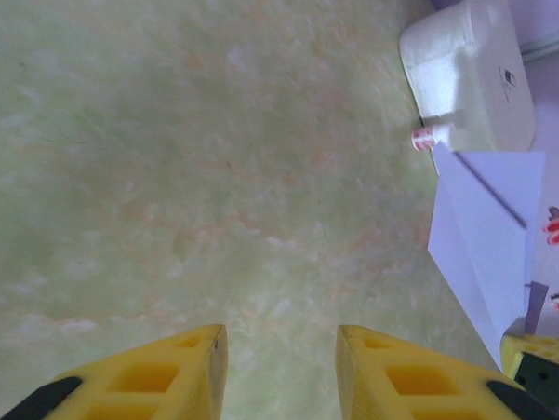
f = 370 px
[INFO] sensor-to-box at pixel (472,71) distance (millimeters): 456
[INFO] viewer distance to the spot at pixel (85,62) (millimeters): 211
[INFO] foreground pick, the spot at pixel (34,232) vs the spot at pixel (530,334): spot at pixel (34,232)
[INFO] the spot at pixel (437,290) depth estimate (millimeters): 512
